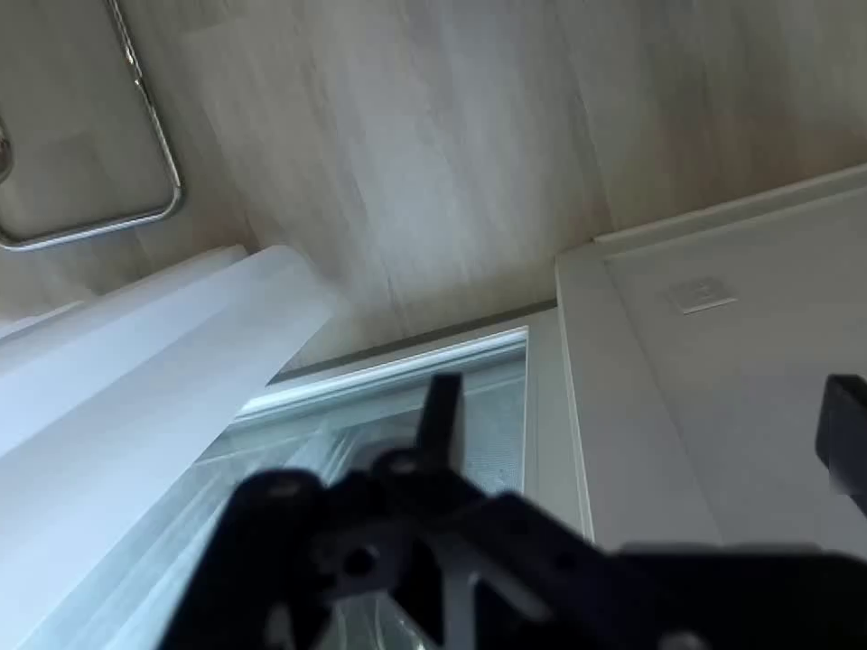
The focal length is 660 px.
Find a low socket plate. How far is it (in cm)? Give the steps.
Pixel: (700, 295)
Edge pixels: (670, 303), (727, 286)
Span in the image = sqrt((727 - 670)^2 + (303 - 286)^2) = 59 px
Actual span: about 7.7 cm
Distance = focal length * actual span / span in the image = 660 * 7.7 / 59 = 86.1 cm
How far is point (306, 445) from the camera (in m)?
1.33
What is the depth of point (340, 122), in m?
1.22
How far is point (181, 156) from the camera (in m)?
1.25
